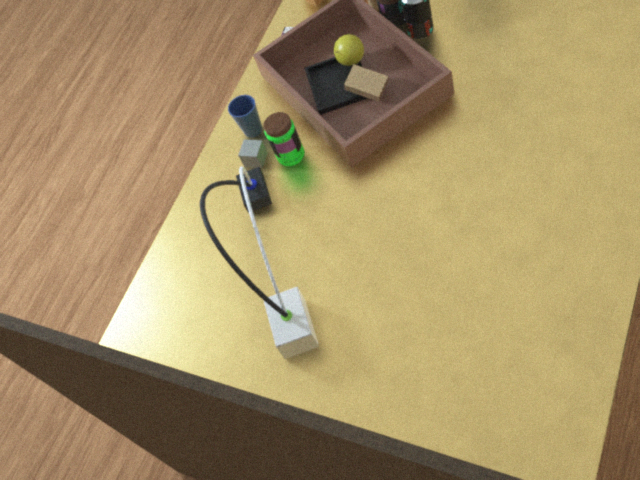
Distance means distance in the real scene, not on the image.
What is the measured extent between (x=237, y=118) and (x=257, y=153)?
0.323 feet

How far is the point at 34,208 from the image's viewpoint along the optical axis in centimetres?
277.3

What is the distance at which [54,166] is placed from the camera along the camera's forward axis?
9.375 ft

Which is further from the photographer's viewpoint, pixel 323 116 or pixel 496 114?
pixel 323 116

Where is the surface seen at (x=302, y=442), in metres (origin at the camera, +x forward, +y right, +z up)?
(1.085, -0.024, -0.283)

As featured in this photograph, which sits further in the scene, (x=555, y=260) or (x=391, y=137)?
(x=391, y=137)

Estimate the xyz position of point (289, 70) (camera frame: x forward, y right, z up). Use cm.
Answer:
(195.5, -7.7, 42.8)

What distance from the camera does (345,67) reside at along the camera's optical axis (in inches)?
75.23

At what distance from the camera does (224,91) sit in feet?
9.344

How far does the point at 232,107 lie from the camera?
1.833 metres

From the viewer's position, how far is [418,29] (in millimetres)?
1876

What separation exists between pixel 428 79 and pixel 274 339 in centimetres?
74.3

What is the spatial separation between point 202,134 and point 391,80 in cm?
108.1

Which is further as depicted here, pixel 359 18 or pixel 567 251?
pixel 359 18

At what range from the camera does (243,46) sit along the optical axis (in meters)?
2.947

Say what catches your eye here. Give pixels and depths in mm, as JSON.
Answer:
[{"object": "cup", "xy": [246, 115], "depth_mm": 1794}, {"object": "jar", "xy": [284, 139], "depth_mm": 1713}]

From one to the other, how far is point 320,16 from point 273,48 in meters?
0.145

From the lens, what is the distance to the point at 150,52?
3056mm
